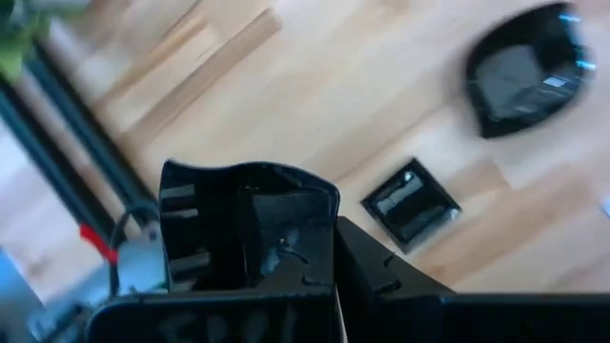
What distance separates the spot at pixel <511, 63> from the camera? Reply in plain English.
The spot at pixel <511, 63> appears at a camera distance of 25 cm.

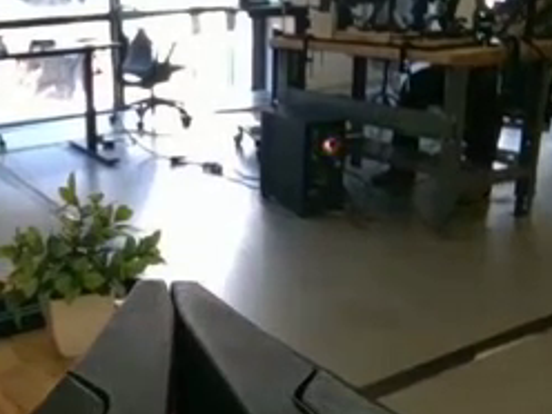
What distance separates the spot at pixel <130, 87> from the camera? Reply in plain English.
The spot at pixel <130, 87> appears at a camera distance of 519 cm.

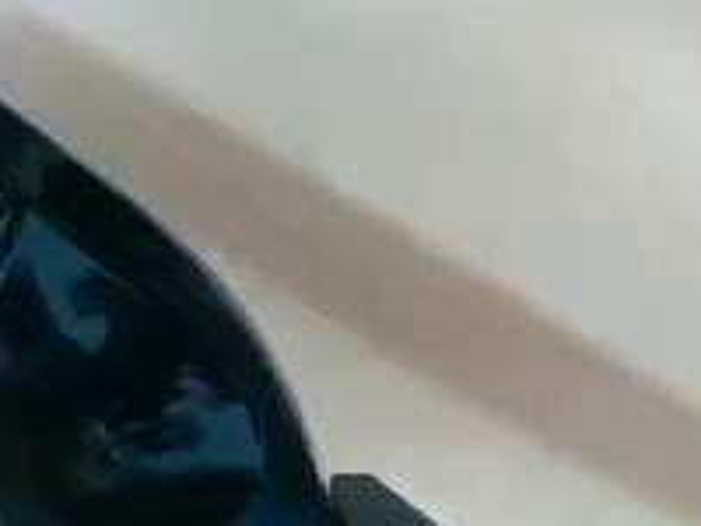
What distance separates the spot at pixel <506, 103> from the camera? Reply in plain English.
The spot at pixel <506, 103> appears at a camera distance of 18 cm.

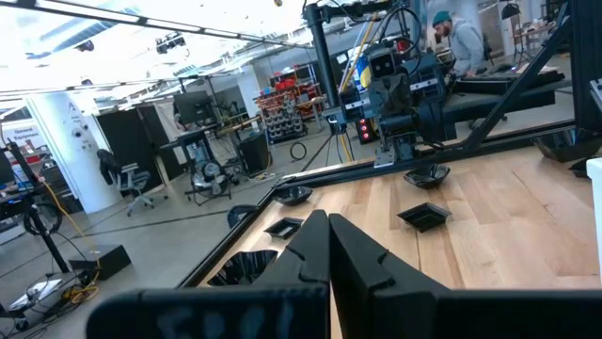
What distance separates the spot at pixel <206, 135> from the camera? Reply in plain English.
The spot at pixel <206, 135> appears at a camera distance of 457 cm.

